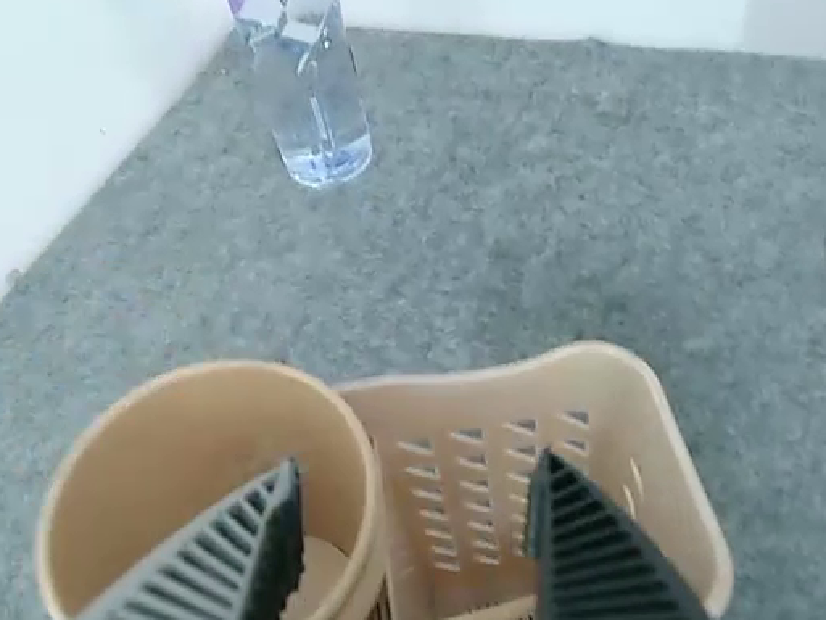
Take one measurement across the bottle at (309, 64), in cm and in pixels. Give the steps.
Physical size ≈ 5.9 cm
Opposite edges: (256, 80), (351, 52)
Size in the image = √((351 − 256)² + (80 − 52)²) = 99 px
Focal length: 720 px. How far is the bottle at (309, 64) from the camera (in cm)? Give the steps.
Depth = focal length × physical size / size in the image = 720 × 5.9 / 99 = 42.9 cm
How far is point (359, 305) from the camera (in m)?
0.422
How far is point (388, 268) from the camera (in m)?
0.435
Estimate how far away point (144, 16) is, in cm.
53.9
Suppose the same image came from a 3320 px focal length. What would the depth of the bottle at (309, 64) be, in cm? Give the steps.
Depth = focal length × physical size / size in the image = 3320 × 5.9 / 99 = 197.9 cm
